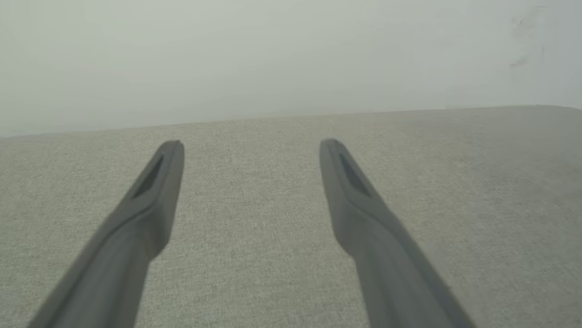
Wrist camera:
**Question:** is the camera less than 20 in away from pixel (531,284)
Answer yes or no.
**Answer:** yes

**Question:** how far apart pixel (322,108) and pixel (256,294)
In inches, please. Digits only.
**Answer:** 20.6

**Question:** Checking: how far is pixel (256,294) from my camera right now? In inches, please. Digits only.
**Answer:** 9.5

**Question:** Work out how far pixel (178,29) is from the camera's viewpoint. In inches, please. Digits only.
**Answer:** 22.1

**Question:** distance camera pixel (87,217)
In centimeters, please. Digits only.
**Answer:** 28.8

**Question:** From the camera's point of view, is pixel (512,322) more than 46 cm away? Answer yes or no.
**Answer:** no

